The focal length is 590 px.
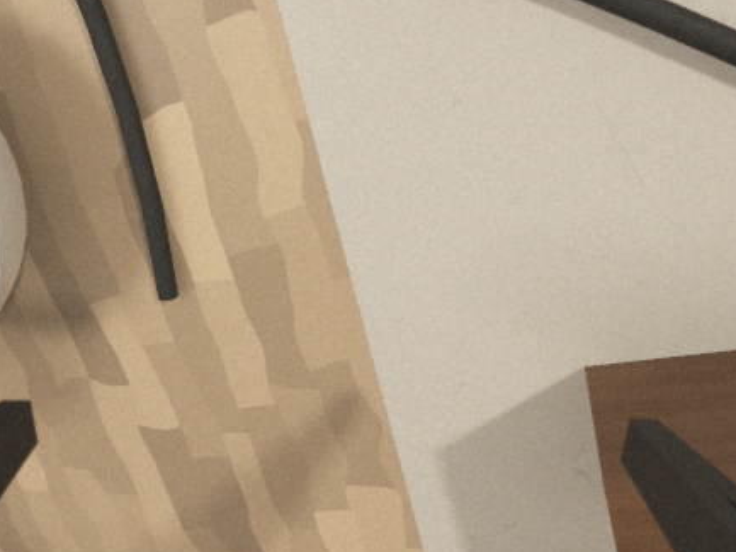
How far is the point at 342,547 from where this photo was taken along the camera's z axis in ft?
0.660

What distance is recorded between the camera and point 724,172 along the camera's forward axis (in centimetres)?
12.8

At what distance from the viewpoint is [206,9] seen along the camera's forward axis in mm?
141

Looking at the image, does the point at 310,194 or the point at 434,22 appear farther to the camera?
the point at 310,194

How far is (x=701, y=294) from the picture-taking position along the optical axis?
0.458 feet

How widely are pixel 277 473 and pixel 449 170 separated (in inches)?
4.56

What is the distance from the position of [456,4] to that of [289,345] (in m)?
0.101

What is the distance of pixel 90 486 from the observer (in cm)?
22.2

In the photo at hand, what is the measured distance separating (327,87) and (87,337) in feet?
0.386

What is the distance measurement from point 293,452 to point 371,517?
0.033m

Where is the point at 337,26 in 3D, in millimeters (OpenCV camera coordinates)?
(-7, -58, 135)

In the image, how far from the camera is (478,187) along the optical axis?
0.466ft

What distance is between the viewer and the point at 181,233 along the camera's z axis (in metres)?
0.168

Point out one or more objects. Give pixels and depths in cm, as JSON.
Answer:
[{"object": "cube", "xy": [707, 416], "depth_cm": 12.5}]

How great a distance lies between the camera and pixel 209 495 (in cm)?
20.7

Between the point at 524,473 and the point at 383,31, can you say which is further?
the point at 524,473

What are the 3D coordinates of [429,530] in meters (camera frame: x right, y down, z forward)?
(0.019, 0.080, 0.189)
